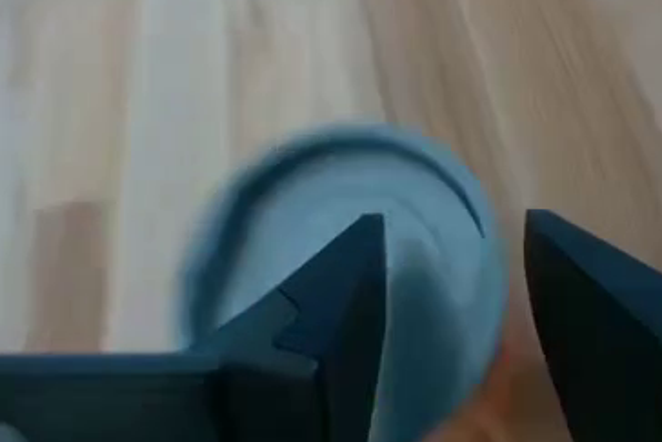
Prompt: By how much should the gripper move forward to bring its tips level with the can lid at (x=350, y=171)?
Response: 1.7 centimeters.

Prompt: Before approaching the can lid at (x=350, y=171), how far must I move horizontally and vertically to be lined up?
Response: 2.0 centimeters left, then 0.6 centimeters up.

